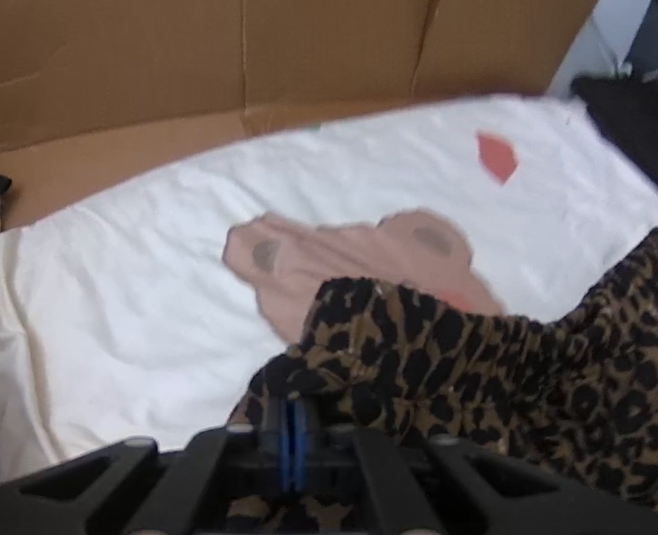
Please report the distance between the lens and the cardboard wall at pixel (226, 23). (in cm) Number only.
44.6
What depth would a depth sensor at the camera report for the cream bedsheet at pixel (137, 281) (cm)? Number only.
31.0
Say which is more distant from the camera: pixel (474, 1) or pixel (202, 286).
pixel (474, 1)
